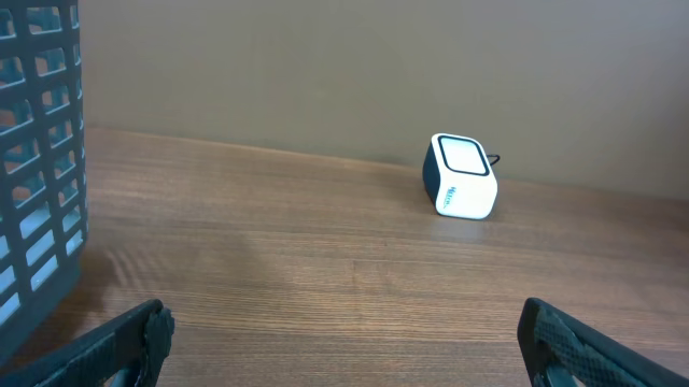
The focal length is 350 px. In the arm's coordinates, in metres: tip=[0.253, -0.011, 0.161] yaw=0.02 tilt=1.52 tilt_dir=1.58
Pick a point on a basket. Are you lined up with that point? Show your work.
Basket: at (44, 219)
Where the gripper would land if lowered vertically: below the picture
Gap right in the picture ≈ -0.184 m
Gap up in the picture ≈ 0.122 m
Picture right, in the arm's axes = (cos(yaw), sin(yaw)) = (cos(0.02), sin(0.02)) = (1.000, 0.020)
Picture up, in the arm's axes = (-sin(yaw), cos(yaw)) = (-0.020, 1.000)
Move = gap right × picture right + gap up × picture up = -0.184 × (1.000, 0.020) + 0.122 × (-0.020, 1.000) = (-0.186, 0.118) m
Goal = tip + move = (0.253, -0.011) + (-0.186, 0.118) = (0.067, 0.107) m
Length of the move = √((-0.186)² + 0.118²) = 0.220 m
Lined up (within 0.02 m)? 0.220 ≥ 0.02, so no
